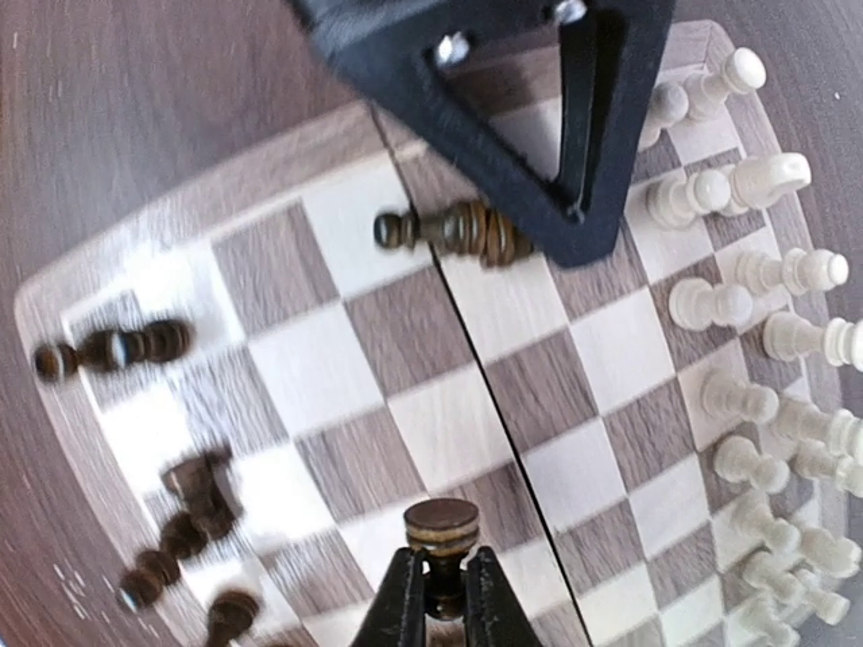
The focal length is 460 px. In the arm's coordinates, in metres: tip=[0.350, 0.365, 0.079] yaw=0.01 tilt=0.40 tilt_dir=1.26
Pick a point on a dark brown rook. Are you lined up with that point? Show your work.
Dark brown rook: at (441, 526)
Spot straight below the gripper: (445, 565)
Offset right in the picture ≈ -0.002 m
Offset up in the picture ≈ 0.015 m
Picture right, in the arm's axes = (cos(yaw), sin(yaw)) = (cos(0.01), sin(0.01)) = (1.000, 0.010)
Picture up, in the arm's axes = (-sin(yaw), cos(yaw)) = (-0.010, 1.000)
Move = offset right × picture right + offset up × picture up = -0.002 × (1.000, 0.010) + 0.015 × (-0.010, 1.000) = (-0.002, 0.015) m
New position = tip + move = (0.350, 0.365) + (-0.002, 0.015) = (0.348, 0.380) m
Distance to move = √((-0.002)² + 0.015²) = 0.015 m
Lined up (within 0.02 m)? 0.015 < 0.02, so yes
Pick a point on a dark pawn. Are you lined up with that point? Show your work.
Dark pawn: at (472, 228)
Spot straight below the gripper: (445, 565)
Offset right in the picture ≈ 0.010 m
Offset up in the picture ≈ 0.075 m
Picture right, in the arm's axes = (cos(yaw), sin(yaw)) = (cos(0.01), sin(0.01)) = (1.000, 0.010)
Picture up, in the arm's axes = (-sin(yaw), cos(yaw)) = (-0.010, 1.000)
Move = offset right × picture right + offset up × picture up = 0.010 × (1.000, 0.010) + 0.075 × (-0.010, 1.000) = (0.009, 0.075) m
New position = tip + move = (0.350, 0.365) + (0.009, 0.075) = (0.359, 0.440) m
Distance to move = √(0.009² + 0.075²) = 0.076 m
Lined up (within 0.02 m)? 0.076 ≥ 0.02, so no
